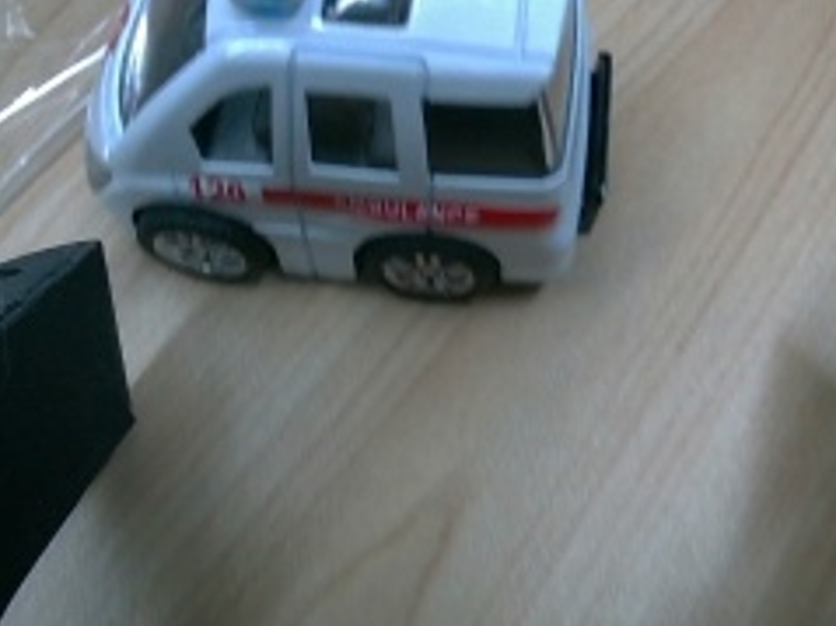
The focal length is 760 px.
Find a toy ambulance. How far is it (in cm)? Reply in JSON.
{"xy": [358, 92], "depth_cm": 7.5}
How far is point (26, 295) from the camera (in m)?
0.07
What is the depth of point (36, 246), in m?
0.10
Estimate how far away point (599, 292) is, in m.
0.10
